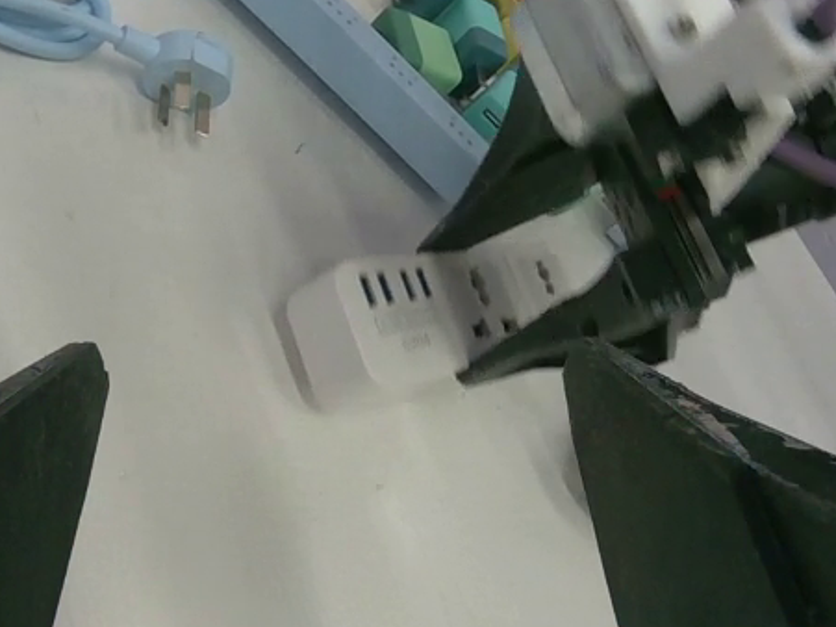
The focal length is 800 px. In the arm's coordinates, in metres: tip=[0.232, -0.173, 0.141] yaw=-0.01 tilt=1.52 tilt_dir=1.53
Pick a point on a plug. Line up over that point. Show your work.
Plug: at (186, 76)
Going straight down, the gripper lands at: (98, 541)
Error right in the image ≈ -0.004 m
Error up in the image ≈ 0.177 m
Image right, in the arm's axes = (cos(yaw), sin(yaw)) = (cos(-0.01), sin(-0.01)) = (1.000, -0.010)
Image up, in the arm's axes = (-sin(yaw), cos(yaw)) = (0.010, 1.000)
Move = error right × image right + error up × image up = -0.004 × (1.000, -0.010) + 0.177 × (0.010, 1.000) = (-0.002, 0.177) m
New position = tip + move = (0.232, -0.173) + (-0.002, 0.177) = (0.230, 0.004) m
Length of the move = √((-0.002)² + 0.177²) = 0.177 m
Already lined up (within 0.02 m)? 0.177 ≥ 0.02, so no
